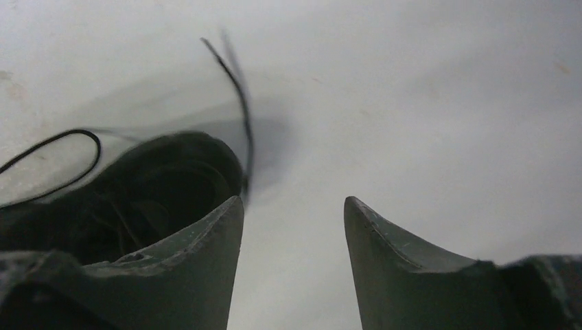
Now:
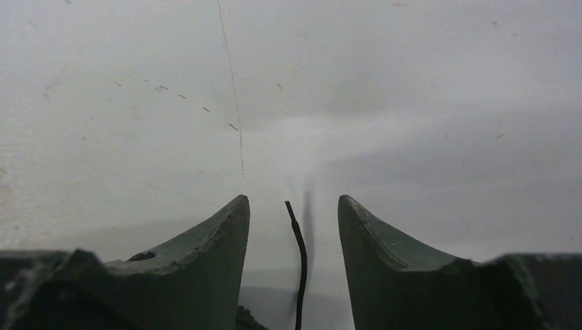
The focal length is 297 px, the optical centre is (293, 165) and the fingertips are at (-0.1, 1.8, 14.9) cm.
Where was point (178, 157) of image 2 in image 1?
[120, 32]
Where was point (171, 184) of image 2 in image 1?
[124, 55]
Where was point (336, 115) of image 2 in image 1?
out of view
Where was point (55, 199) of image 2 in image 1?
[51, 86]
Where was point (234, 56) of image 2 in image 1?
out of view
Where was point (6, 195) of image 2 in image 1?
[19, 91]
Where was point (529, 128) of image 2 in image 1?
out of view
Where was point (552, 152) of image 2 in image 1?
out of view
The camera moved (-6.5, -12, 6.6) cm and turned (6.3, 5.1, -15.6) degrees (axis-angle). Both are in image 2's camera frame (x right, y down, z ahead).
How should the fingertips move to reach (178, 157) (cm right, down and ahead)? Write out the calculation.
Same point in image 1: (120, 32)
Lens distortion: small
Without the rotation = (120, 32) rotated by (-6.3, -5.1, 15.6) degrees = (132, 19)
Shift in y = 19 - 157 = -138 px
Pixels from centre = 19 - 165 = -146 px
Depth = (focal length * move down - pixels from centre * move ahead) / shift = (297 * (-12) - (-146) * 6.6) / (-138) = (-3564 - (-963.6)) / (-138) = -2600.4 / (-138) = 18.8 cm
Right of the camera = (x - centre x) * depth / focal length = (178 - 293) * 18.8 / 297 = -7.3 cm
Down from the camera = (y - centre y) * depth / focal length = (157 - 165) * 18.8 / 297 = -0.5 cm
From the fingertips = (right, down, depth) - fingertips = (-7.3, -0.5, 18.8) - (-0.1, 1.8, 14.9) = (-7.2, -2.3, 3.9) cm
Between the fingers? no
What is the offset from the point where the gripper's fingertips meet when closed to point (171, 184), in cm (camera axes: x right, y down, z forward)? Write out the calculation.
Same point in image 1: (124, 55)
Lens distortion: small
Without the rotation = (124, 55) rotated by (-6.3, -5.1, 15.6) degrees = (128, 41)
Shift in y = 41 - 184 = -143 px
Pixels from centre = 41 - 165 = -124 px
Depth = (focal length * move down - pixels from centre * move ahead) / shift = (297 * (-12) - (-124) * 6.6) / (-143) = (-3564 - (-818.4)) / (-143) = -2745.6 / (-143) = 19.2 cm
Right of the camera = (x - centre x) * depth / focal length = (171 - 293) * 19.2 / 297 = -7.9 cm
Down from the camera = (y - centre y) * depth / focal length = (184 - 165) * 19.2 / 297 = 1.2 cm
From the fingertips = (right, down, depth) - fingertips = (-7.9, 1.2, 19.2) - (-0.1, 1.8, 14.9) = (-7.8, -0.6, 4.3) cm
Between the fingers? no
